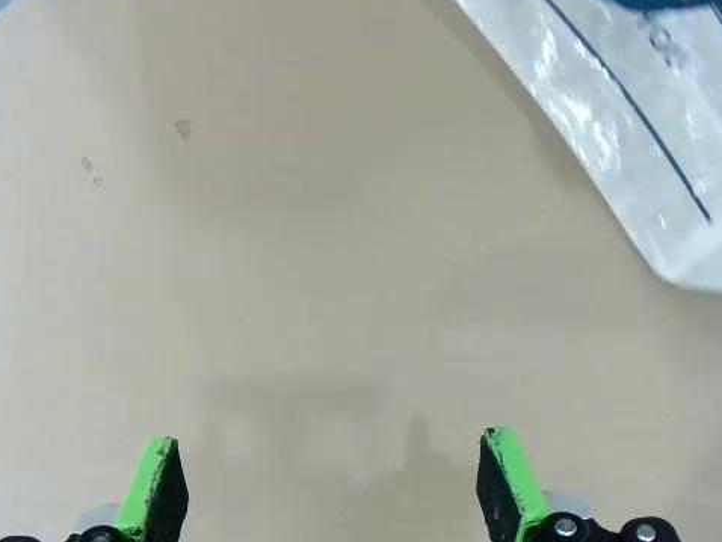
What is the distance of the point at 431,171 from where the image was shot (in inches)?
10.21

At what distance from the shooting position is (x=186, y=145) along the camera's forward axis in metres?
0.271

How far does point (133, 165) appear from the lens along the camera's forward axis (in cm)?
27.2

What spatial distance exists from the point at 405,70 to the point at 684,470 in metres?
0.247

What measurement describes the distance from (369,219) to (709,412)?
0.645 ft

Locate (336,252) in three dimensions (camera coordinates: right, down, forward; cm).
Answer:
(-1.2, -0.9, 25.6)

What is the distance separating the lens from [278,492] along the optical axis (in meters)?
0.239

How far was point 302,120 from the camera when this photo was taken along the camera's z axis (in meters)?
0.269

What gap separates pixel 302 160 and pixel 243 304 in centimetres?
7.6

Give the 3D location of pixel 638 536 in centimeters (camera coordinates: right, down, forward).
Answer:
(5.5, 5.1, 8.9)

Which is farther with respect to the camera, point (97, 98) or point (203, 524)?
point (97, 98)

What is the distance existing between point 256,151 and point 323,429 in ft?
0.458

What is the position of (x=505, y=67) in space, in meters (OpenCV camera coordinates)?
(0.075, -0.107, 0.266)

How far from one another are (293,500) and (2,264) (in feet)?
0.693

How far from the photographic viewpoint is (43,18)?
29.8 cm

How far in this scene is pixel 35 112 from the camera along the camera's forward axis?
285 mm

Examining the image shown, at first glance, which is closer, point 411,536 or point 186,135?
point 411,536

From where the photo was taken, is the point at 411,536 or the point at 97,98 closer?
the point at 411,536

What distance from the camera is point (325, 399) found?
0.804ft

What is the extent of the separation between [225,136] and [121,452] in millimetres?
169

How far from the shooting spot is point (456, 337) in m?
0.245
